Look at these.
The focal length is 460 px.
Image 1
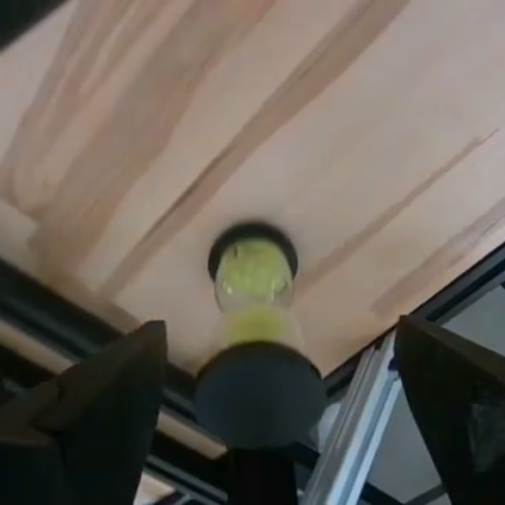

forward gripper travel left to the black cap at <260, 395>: 1.3 inches.
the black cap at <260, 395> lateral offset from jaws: 0.2 inches to the left.
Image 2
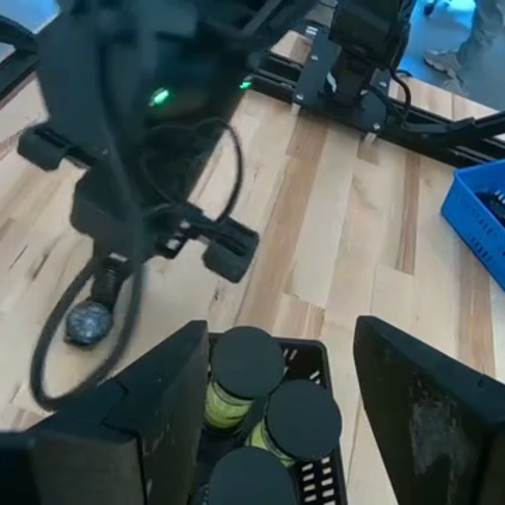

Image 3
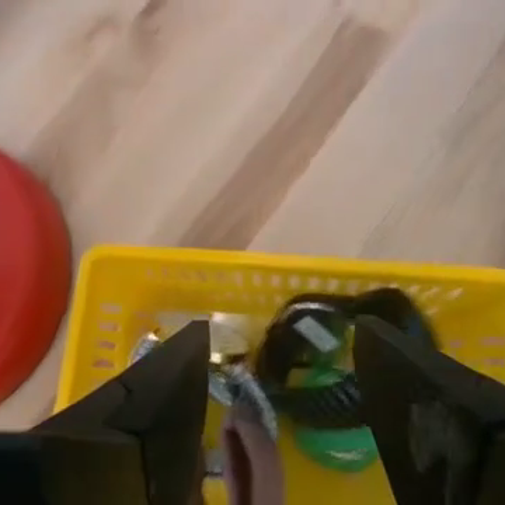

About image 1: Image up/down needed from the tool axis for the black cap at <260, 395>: Down.
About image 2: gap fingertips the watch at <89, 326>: 10.9 inches.
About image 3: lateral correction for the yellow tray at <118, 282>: Left.
